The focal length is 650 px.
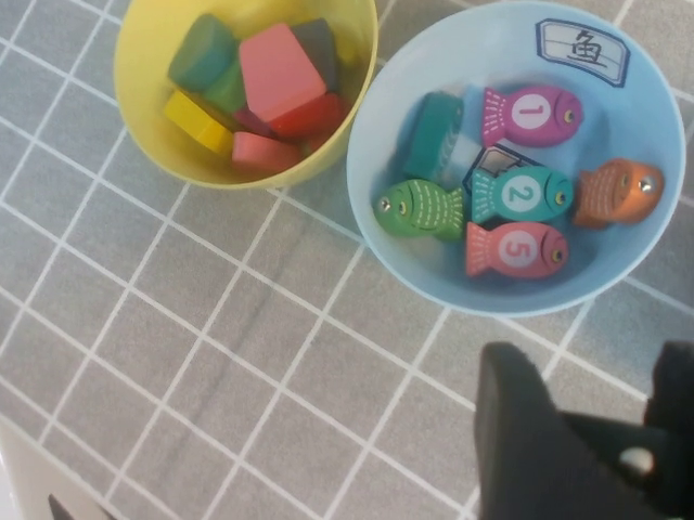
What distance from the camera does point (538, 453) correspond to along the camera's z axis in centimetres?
7.5

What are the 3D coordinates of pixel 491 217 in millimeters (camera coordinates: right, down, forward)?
(64, -21, 273)

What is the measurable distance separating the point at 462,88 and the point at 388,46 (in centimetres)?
4.7

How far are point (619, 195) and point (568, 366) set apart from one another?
0.242 feet

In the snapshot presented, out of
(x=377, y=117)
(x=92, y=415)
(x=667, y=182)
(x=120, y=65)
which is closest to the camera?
(x=667, y=182)

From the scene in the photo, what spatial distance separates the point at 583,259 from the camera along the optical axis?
261mm

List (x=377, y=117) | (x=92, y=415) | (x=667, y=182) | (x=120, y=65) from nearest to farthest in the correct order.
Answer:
(x=667, y=182) → (x=377, y=117) → (x=120, y=65) → (x=92, y=415)

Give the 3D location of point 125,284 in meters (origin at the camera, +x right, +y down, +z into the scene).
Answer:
(-0.108, 0.009, 0.335)

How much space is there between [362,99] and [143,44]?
0.115 meters

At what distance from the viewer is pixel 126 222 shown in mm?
340

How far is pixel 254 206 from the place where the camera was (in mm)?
320

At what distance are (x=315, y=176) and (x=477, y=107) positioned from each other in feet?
0.264

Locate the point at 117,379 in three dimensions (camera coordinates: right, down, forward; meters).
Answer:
(-0.110, 0.056, 0.329)

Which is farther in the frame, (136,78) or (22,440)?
(22,440)

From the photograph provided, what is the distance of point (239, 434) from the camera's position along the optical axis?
1.004 feet

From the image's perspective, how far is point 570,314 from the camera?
27.2 cm

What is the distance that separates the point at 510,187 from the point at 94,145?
8.62 inches

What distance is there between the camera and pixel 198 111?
11.55 inches

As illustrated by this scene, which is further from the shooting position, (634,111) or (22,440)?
(22,440)

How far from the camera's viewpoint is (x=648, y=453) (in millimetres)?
108

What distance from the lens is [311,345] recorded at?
11.87 inches

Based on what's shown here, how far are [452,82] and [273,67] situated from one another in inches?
3.04

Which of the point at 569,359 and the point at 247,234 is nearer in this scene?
the point at 569,359
